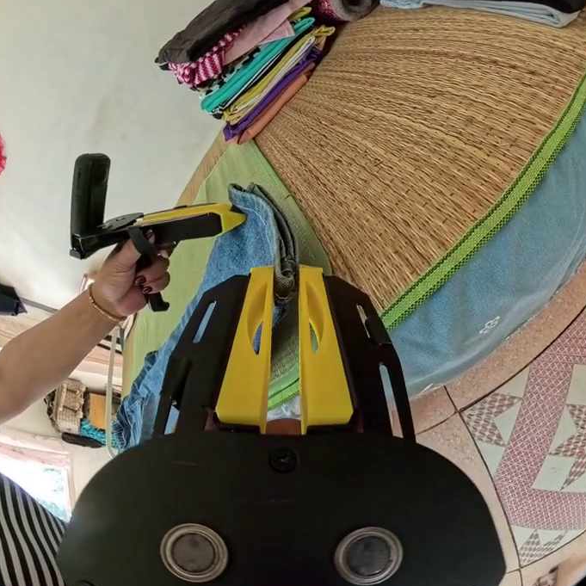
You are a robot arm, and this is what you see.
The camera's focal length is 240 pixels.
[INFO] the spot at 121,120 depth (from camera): 702 mm
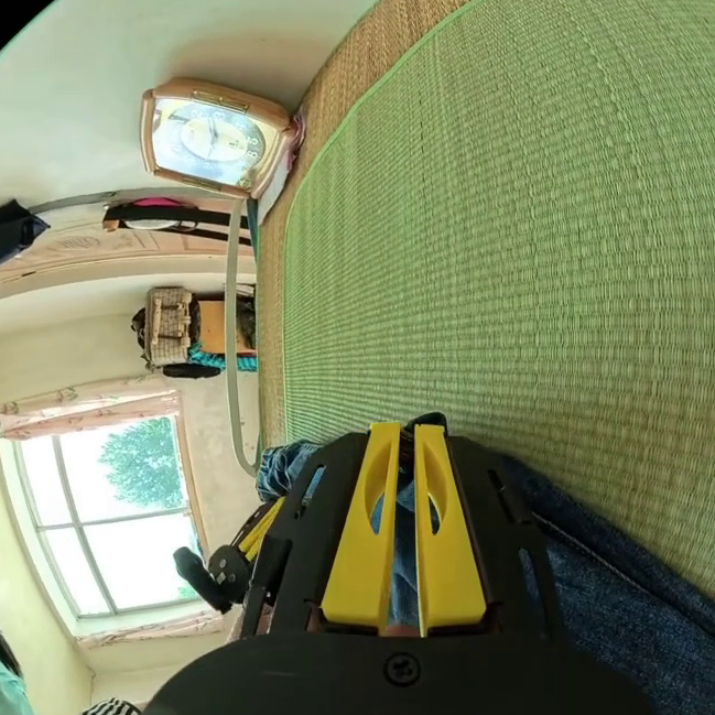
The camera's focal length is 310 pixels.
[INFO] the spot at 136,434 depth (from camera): 2711 mm
